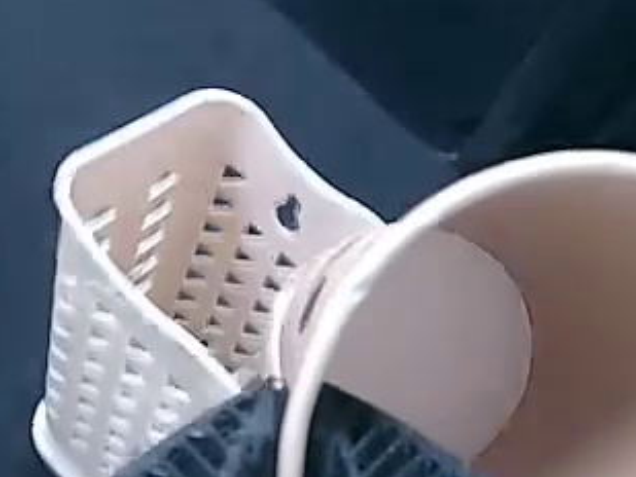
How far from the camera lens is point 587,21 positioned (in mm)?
653

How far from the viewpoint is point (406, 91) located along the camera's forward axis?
2.524 ft

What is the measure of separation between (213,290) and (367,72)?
46.1 cm

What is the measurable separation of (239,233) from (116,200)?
0.053 metres

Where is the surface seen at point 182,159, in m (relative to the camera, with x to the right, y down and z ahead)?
(-0.045, -0.026, 0.309)

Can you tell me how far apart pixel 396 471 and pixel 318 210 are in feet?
0.657

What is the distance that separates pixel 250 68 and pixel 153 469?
1.338 ft

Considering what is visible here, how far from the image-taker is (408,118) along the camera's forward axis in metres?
0.779

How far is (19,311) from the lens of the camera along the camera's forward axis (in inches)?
15.47

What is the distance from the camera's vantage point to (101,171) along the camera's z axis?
28.4 centimetres

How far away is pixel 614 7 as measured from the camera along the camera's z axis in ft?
2.124

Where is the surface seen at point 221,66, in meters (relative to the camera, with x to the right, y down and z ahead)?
(-0.051, -0.090, 0.495)

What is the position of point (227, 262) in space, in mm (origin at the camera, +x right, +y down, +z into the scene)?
(-34, 9, 349)

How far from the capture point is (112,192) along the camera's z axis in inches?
11.56

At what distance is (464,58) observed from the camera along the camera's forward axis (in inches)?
28.50

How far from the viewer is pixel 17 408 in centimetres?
37.1
